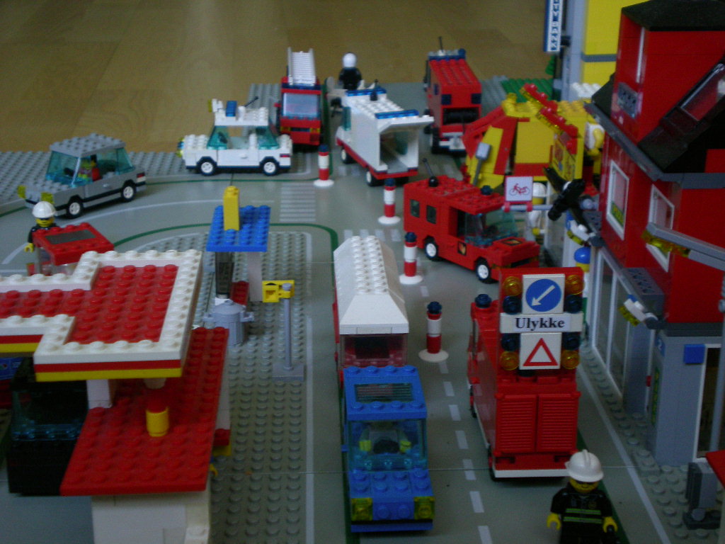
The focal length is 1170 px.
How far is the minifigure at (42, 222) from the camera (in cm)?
72.6
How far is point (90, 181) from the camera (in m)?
0.821
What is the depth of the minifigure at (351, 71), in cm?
116.1
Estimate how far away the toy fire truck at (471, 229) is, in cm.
73.6
